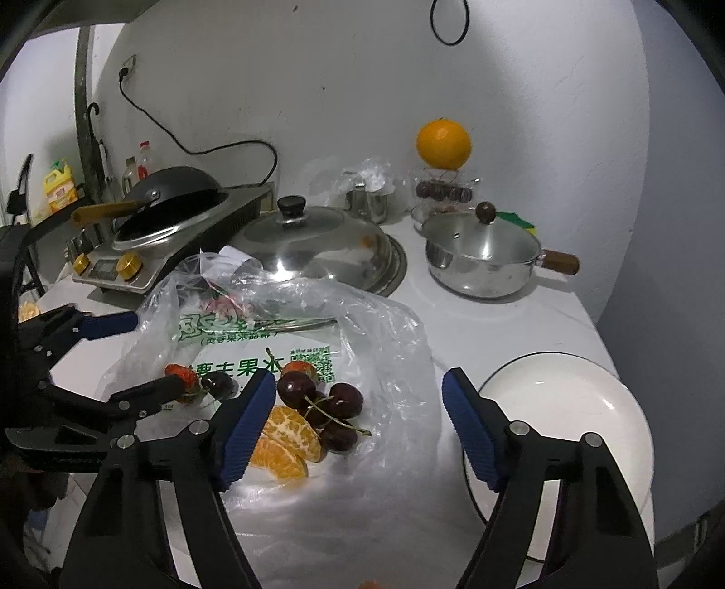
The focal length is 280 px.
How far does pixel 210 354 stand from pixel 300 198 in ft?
0.814

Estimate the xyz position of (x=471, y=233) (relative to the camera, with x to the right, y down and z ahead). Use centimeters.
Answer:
(15.4, -8.7, 35.4)

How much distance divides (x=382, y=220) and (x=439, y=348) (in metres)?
0.354

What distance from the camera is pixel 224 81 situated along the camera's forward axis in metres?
0.495

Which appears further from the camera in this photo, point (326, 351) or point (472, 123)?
point (472, 123)

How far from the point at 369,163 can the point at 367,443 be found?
456 mm

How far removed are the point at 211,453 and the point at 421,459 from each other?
5.79 inches

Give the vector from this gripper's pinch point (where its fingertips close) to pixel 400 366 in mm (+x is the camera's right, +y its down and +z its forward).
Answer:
(30, 14, 68)

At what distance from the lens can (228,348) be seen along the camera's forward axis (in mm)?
280

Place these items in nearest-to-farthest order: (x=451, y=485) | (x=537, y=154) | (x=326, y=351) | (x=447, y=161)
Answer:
(x=451, y=485) < (x=326, y=351) < (x=447, y=161) < (x=537, y=154)

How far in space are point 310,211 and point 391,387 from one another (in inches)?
12.29

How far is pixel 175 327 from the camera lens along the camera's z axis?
24.4 cm

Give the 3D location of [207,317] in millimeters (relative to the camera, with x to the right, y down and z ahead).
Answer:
(-178, 25, 295)

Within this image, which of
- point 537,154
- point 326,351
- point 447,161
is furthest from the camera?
point 537,154

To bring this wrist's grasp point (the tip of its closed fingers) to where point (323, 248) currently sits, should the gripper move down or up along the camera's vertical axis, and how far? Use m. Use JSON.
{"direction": "up", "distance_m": 0.098}

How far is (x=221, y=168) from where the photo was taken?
2.089ft

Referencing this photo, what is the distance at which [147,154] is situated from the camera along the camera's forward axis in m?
0.572

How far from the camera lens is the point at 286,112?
0.531 meters

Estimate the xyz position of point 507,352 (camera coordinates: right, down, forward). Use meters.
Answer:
(0.155, 0.058, 0.256)

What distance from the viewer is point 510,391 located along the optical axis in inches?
7.80

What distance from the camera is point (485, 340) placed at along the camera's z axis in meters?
0.275

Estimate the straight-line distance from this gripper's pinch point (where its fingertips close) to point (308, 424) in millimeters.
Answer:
81

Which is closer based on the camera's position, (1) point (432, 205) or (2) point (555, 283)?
(2) point (555, 283)

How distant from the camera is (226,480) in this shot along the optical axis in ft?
0.195

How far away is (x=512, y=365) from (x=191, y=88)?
0.921 m

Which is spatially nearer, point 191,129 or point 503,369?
point 503,369

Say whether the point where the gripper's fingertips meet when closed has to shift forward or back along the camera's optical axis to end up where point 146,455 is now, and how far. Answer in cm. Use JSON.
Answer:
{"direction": "back", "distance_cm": 7.4}
